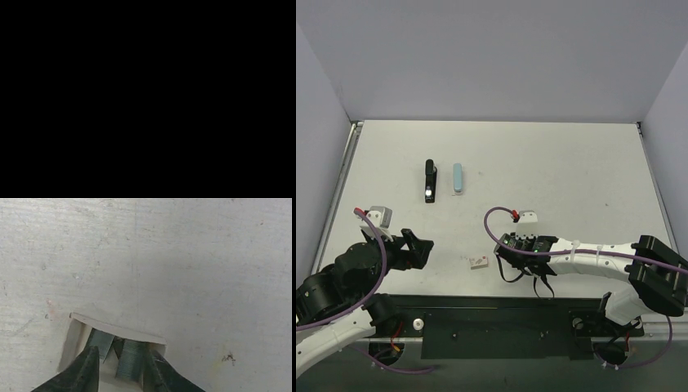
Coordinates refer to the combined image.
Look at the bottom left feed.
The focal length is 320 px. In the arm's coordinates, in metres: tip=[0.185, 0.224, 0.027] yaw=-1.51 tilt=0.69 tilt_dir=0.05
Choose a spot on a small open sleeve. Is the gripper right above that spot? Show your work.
Small open sleeve: at (112, 328)
Where the gripper would land: (120, 342)
Gap right in the picture ≈ -0.005 m
Gap up in the picture ≈ 0.006 m
Picture right, in the arm's axes = (cos(yaw), sin(yaw)) = (cos(-1.51), sin(-1.51)) = (0.061, -0.998)
Picture up, in the arm's axes = (-sin(yaw), cos(yaw)) = (0.998, 0.061)
Move = gap right × picture right + gap up × picture up = -0.005 × (0.061, -0.998) + 0.006 × (0.998, 0.061) = (0.006, 0.005) m
Goal = tip + move = (0.185, 0.224) + (0.006, 0.005) = (0.191, 0.229) m
Length of the move = √(0.006² + 0.005²) = 0.008 m
Lined up (within 0.02 m)? 0.008 < 0.02, so yes
